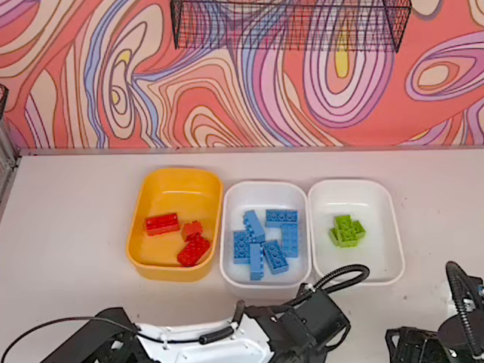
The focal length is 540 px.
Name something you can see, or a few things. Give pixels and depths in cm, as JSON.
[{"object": "blue lego", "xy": [273, 255], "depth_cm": 103.2}, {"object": "blue lego left cluster", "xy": [241, 241], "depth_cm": 105.1}, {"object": "blue lego upper pair", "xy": [254, 232], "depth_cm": 106.5}, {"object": "green lego", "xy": [350, 239], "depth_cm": 104.2}, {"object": "extra blue lego in bin", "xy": [275, 257], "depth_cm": 103.2}, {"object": "blue lego mid right", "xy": [273, 218], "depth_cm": 108.9}]
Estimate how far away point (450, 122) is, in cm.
125.2
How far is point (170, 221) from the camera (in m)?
1.08
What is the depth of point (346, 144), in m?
1.29
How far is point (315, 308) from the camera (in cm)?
71.2
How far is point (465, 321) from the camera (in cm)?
54.7
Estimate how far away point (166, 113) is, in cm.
120.8
